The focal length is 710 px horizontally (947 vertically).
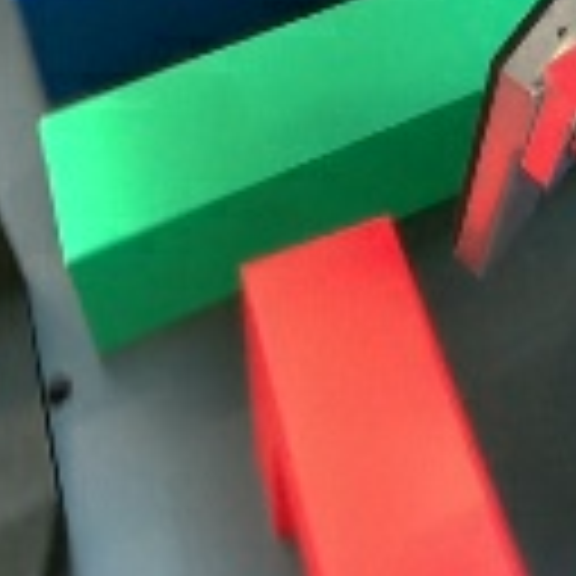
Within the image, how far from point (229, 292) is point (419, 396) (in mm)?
94

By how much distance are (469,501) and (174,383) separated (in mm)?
102

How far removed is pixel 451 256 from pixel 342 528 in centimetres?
11.3

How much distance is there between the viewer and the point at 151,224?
17.4 centimetres

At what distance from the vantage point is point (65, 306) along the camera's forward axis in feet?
0.68

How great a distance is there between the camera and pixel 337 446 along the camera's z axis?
0.12 metres

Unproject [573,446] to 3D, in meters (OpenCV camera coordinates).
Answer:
(0.076, 0.032, 0.191)

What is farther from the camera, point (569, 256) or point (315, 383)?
point (569, 256)

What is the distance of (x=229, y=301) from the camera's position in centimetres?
20.8

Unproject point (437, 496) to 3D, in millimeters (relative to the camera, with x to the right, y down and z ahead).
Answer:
(24, 25, 117)

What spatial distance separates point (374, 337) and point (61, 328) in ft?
0.36

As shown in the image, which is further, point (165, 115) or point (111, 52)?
point (111, 52)

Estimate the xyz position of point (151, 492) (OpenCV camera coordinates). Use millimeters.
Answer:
(-35, 39, 186)

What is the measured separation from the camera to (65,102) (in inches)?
9.36

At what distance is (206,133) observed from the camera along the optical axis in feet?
0.61

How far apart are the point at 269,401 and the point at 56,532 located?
0.215ft

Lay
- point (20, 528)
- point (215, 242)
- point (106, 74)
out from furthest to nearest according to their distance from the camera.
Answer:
point (106, 74), point (215, 242), point (20, 528)

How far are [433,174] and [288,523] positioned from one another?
88 mm

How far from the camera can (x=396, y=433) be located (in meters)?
0.12

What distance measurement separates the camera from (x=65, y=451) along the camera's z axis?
0.624ft

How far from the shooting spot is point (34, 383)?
190 millimetres

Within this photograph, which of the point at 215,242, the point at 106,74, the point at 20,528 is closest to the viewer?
the point at 20,528

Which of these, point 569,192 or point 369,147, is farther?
point 569,192
